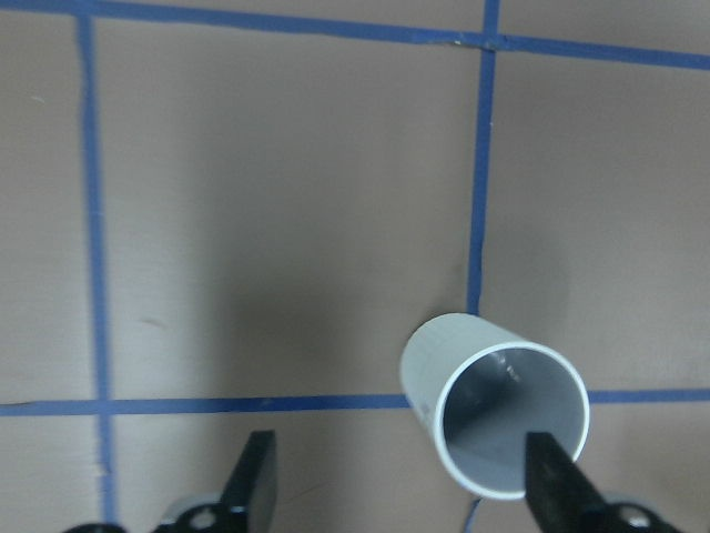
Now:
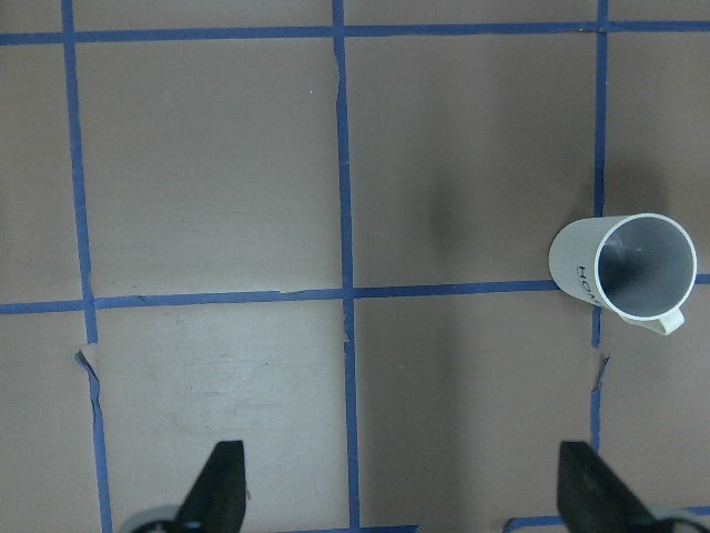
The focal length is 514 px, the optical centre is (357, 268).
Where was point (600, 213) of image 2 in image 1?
[475, 307]
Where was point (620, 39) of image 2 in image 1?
[514, 62]
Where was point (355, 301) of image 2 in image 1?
[114, 419]
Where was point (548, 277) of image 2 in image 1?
[399, 390]
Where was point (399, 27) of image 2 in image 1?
[187, 13]
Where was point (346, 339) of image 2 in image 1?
[101, 473]
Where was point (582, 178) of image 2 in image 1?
[452, 254]
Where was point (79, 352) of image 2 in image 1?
out of view
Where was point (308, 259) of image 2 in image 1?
[37, 356]
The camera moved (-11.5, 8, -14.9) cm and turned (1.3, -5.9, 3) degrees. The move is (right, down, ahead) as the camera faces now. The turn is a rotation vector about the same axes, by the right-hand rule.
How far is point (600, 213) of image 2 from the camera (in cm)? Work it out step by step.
In image 1: (475, 307)
Lens distortion: small
Corrected for the turn = (475, 307) rotated by (-1.3, 5.9, -3) degrees = (535, 312)
Shift in y = 312 − 213 = 99 px
Pixels from centre = 312 − 268 = 44 px
Depth = (focal length × move down − pixels from centre × move ahead) ÷ shift = (514 × 8 − 44 × (-14.9)) ÷ 99 = (4112 − (-655.6)) ÷ 99 = 4767.6 ÷ 99 = 48.2 cm
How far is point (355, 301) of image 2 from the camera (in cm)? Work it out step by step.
In image 1: (114, 419)
Lens distortion: small
Corrected for the turn = (114, 419) rotated by (-1.3, 5.9, -3) degrees = (183, 436)
Shift in x = 183 − 355 = -172 px
Pixels from centre = 183 − 357 = -174 px
Depth = (focal length × move right − pixels from centre × move ahead) ÷ shift = (514 × (-11.5) − (-174) × (-14.9)) ÷ (-172) = (-5911 − 2592.6) ÷ (-172) = -8503.6 ÷ (-172) = 49.4 cm
